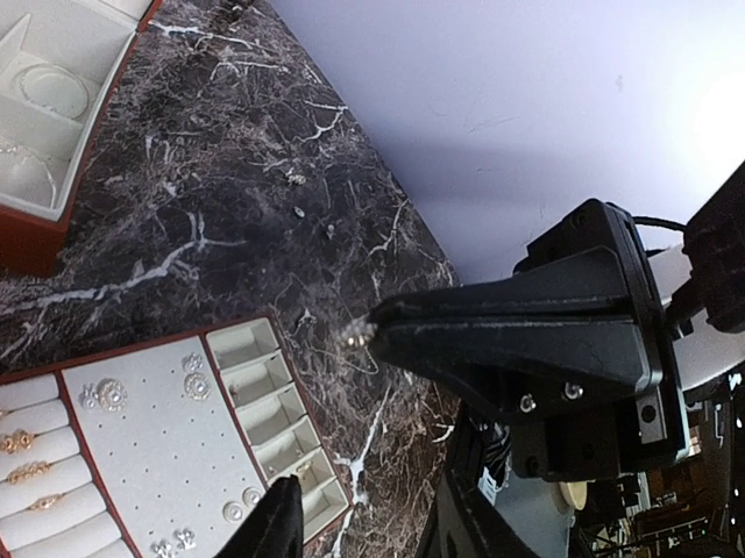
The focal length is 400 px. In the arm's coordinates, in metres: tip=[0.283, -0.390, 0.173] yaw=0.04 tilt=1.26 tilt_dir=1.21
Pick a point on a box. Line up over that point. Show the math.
Box: pixel (65, 49)
Where the gripper would land: (163, 498)
Gap right in the image ≈ -0.179 m
Gap up in the image ≈ 0.243 m
Image right, in the arm's axes = (cos(yaw), sin(yaw)) = (cos(0.04), sin(0.04)) = (0.999, 0.040)
Image up, in the arm's axes = (-sin(yaw), cos(yaw)) = (-0.040, 0.999)
Move = gap right × image right + gap up × image up = -0.179 × (0.999, 0.040) + 0.243 × (-0.040, 0.999) = (-0.189, 0.236) m
Target = tip + move = (0.283, -0.390) + (-0.189, 0.236) = (0.094, -0.154) m
Distance to move = √((-0.189)² + 0.236²) = 0.302 m
Lined up before the move (within 0.02 m)? 0.302 ≥ 0.02, so no
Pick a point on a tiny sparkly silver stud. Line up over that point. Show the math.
Tiny sparkly silver stud: pixel (198, 388)
Where the gripper would land: (163, 498)
Gap right in the image ≈ 0.009 m
Gap up in the image ≈ 0.065 m
Image right, in the arm's axes = (cos(yaw), sin(yaw)) = (cos(0.04), sin(0.04)) = (0.999, 0.040)
Image up, in the arm's axes = (-sin(yaw), cos(yaw)) = (-0.040, 0.999)
Move = gap right × image right + gap up × image up = 0.009 × (0.999, 0.040) + 0.065 × (-0.040, 0.999) = (0.006, 0.065) m
Target = tip + move = (0.283, -0.390) + (0.006, 0.065) = (0.289, -0.325) m
Distance to move = √(0.006² + 0.065²) = 0.065 m
Lined up before the move (within 0.02 m)? 0.065 ≥ 0.02, so no
